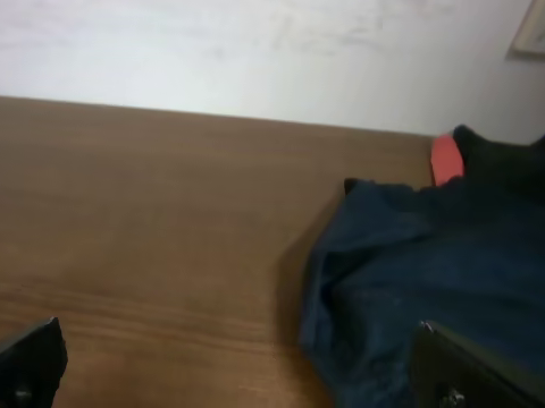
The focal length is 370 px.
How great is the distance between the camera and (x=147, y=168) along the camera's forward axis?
0.457 meters

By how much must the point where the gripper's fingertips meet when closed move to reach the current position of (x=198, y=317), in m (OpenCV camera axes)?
(-0.050, 0.057, 0.195)

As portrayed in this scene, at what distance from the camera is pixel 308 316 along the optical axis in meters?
0.274

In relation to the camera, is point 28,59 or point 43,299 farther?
point 28,59

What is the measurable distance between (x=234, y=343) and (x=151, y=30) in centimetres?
46.7

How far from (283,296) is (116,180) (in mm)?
249

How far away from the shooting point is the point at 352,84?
22.85 inches

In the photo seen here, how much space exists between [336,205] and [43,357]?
38.2 centimetres

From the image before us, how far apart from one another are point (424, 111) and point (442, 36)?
112 millimetres

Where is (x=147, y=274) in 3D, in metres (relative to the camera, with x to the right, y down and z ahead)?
(-0.112, 0.063, 0.318)

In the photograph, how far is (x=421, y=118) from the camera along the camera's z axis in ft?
2.018

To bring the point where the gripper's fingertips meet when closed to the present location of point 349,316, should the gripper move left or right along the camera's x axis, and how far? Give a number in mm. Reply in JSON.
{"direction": "right", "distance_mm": 67}

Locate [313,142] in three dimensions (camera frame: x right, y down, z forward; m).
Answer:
(0.061, -0.093, 0.564)

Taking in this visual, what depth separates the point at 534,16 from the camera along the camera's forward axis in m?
0.515

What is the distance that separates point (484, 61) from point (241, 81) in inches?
13.97

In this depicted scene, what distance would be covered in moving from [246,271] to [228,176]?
0.162 m

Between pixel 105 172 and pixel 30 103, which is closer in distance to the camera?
pixel 105 172

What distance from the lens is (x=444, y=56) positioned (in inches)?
21.89

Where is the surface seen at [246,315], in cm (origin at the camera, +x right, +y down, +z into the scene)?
(-2.1, 9.1, 29.8)

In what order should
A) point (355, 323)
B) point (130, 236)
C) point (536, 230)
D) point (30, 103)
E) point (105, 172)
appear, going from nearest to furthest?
point (355, 323) → point (130, 236) → point (536, 230) → point (105, 172) → point (30, 103)

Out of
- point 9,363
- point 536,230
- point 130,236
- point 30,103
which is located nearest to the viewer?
point 9,363

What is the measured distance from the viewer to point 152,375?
24.7 cm

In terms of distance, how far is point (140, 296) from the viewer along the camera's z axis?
29.8 centimetres

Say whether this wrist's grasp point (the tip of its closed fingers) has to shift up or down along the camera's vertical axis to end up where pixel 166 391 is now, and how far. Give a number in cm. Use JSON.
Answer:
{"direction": "down", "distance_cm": 9.1}

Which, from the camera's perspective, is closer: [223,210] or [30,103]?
[223,210]

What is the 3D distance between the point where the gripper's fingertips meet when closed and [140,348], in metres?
0.201

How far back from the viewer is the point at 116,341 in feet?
0.860
